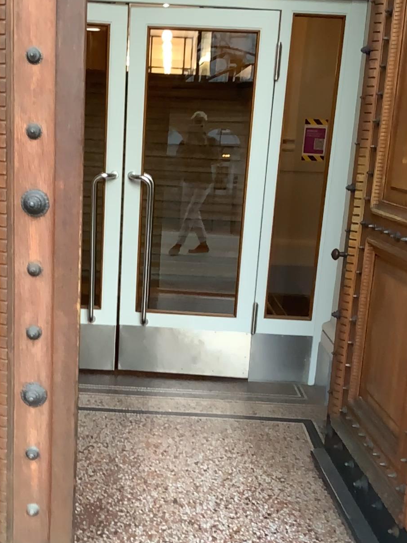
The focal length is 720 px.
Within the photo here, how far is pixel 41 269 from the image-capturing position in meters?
1.97

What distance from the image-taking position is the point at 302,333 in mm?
4506

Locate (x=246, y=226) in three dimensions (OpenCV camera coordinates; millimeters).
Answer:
(253, -270, 4333)

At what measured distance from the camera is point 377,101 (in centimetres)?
300

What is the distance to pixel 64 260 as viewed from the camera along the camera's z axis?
6.43 feet

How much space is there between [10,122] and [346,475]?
1.97 m

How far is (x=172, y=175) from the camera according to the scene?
429 centimetres

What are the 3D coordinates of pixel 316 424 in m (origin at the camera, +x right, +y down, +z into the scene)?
(0.59, 0.80, 3.76)

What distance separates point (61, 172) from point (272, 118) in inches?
99.0

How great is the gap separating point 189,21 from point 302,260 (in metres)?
1.54

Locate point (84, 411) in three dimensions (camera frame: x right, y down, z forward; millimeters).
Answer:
(-642, 756, 3824)

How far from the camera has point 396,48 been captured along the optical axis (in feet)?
9.27

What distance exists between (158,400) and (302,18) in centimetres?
235

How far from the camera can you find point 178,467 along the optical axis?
331 centimetres

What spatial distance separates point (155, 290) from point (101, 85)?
126 centimetres

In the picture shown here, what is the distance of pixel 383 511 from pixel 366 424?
15.2 inches

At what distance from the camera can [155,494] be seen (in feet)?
10.0

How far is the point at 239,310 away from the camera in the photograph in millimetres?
4455
